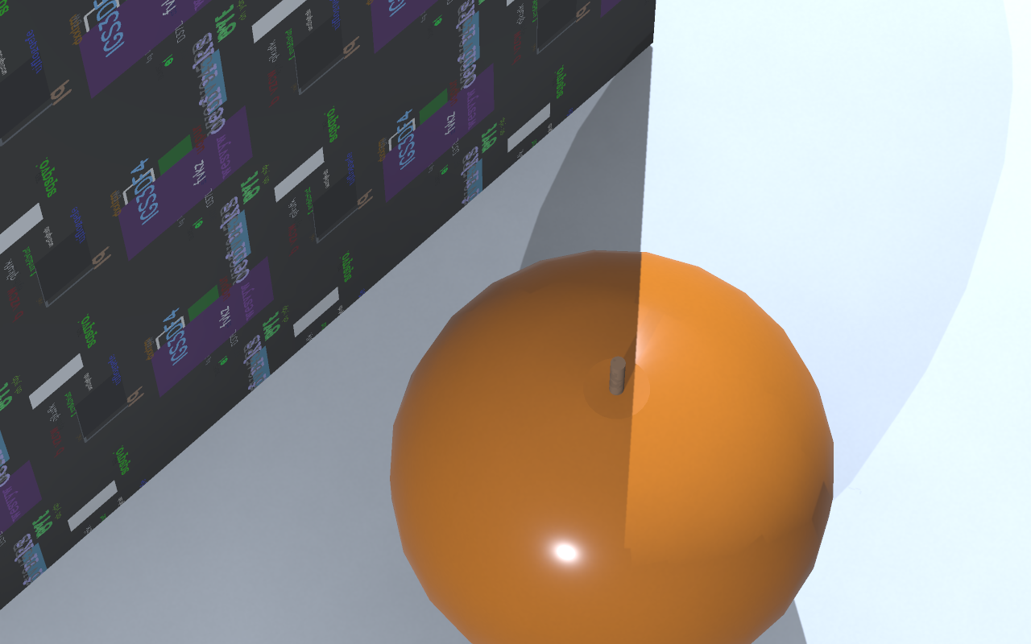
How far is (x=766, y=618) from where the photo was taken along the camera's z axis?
60.9 cm

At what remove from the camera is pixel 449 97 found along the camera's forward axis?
2.101ft

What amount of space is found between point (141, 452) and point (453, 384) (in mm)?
75

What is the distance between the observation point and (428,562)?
0.607 m

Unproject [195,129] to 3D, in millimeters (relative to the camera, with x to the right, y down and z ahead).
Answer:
(-51, -31, 570)

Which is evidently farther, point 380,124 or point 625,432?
point 380,124

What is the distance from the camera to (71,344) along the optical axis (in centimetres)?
59.1

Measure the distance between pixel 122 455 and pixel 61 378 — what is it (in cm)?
4.6

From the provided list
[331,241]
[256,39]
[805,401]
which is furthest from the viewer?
[331,241]

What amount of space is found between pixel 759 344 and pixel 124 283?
108 mm

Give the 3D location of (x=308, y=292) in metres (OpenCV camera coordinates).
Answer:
(-0.038, -0.005, 0.655)

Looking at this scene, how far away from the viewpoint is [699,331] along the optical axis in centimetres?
59.9

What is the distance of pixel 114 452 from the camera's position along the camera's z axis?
2.094 feet

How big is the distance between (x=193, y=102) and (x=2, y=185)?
0.138 ft

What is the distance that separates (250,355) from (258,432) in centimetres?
1.8

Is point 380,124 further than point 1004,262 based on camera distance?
No

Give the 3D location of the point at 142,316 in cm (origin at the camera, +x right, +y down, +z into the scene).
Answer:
(-6.4, -0.1, 60.5)

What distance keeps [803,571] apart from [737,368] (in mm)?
40

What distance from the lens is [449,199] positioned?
0.676 metres

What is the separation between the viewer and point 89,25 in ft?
1.700

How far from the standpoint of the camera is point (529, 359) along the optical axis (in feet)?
1.952

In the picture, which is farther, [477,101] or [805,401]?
[477,101]

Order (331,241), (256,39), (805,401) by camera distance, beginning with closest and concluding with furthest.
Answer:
1. (256,39)
2. (805,401)
3. (331,241)
